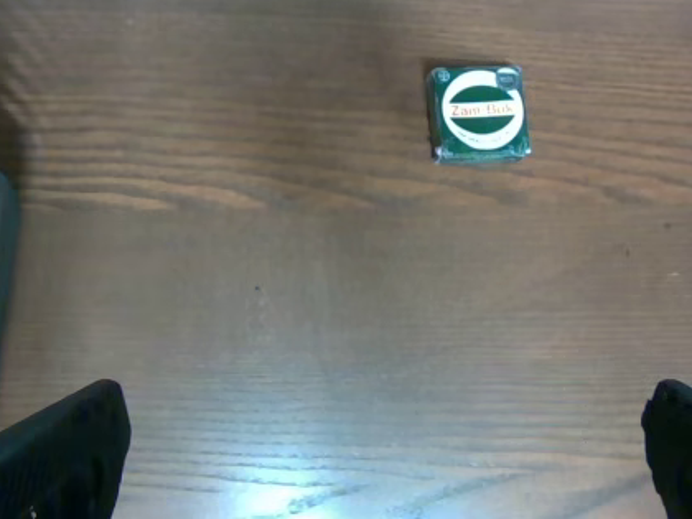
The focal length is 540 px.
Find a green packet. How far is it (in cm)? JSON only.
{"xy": [478, 112], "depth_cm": 36.2}
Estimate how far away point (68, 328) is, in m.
0.34
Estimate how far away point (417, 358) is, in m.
0.36
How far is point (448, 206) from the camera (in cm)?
37.5
